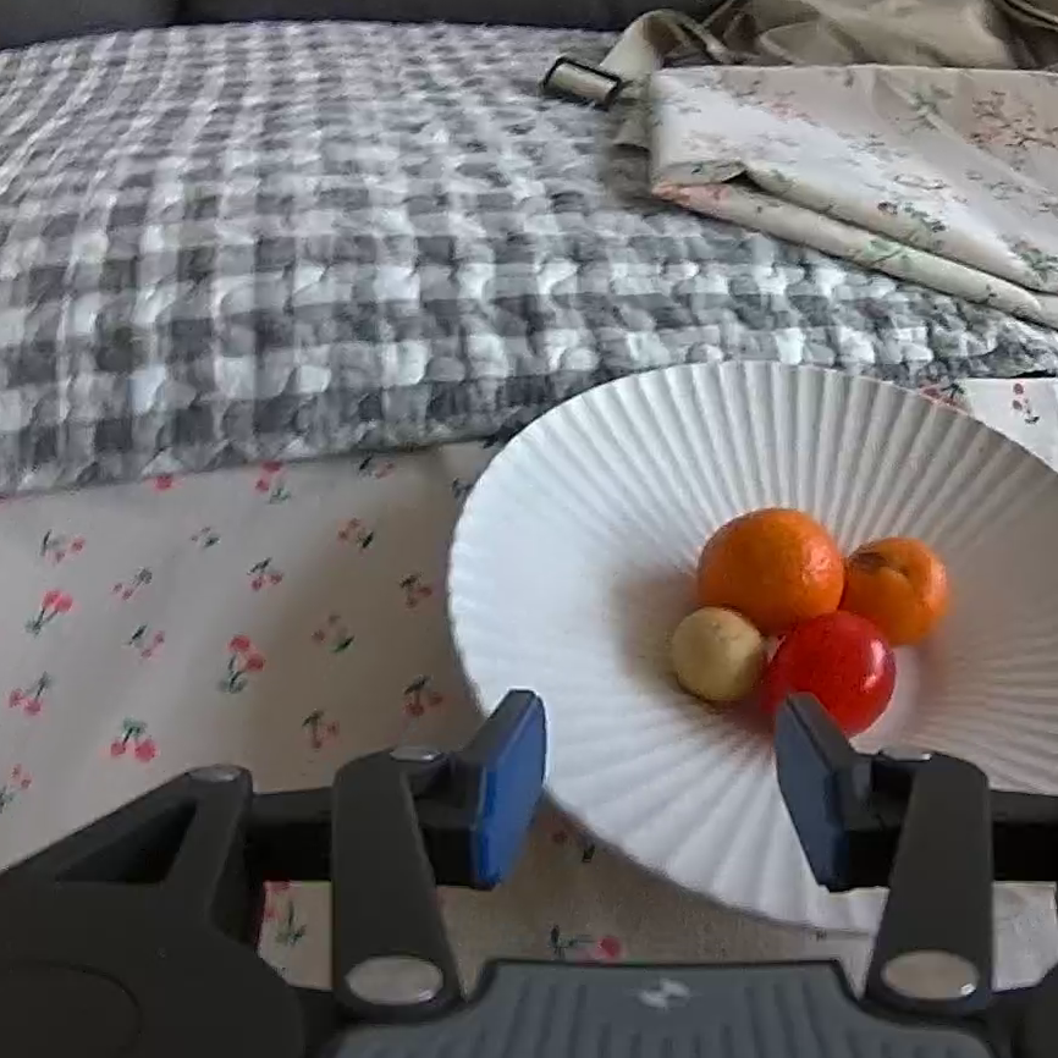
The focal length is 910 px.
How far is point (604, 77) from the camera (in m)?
0.53
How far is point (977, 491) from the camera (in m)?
0.31
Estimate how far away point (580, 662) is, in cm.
23.9
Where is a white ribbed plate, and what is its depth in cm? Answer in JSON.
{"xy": [582, 534], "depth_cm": 27.4}
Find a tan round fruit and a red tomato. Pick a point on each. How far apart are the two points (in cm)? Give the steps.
Tan round fruit: at (717, 645), depth ≈ 24.4 cm
Red tomato: at (839, 656), depth ≈ 23.7 cm
Gap across the image ≈ 3.2 cm
Depth gap = 24.4 - 23.7 = 0.7 cm
Straight-line distance = √(gap across the image² + depth gap²) = √(3.2² + 0.7²) = 3.3 cm
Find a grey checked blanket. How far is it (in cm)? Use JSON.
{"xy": [139, 253], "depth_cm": 30.3}
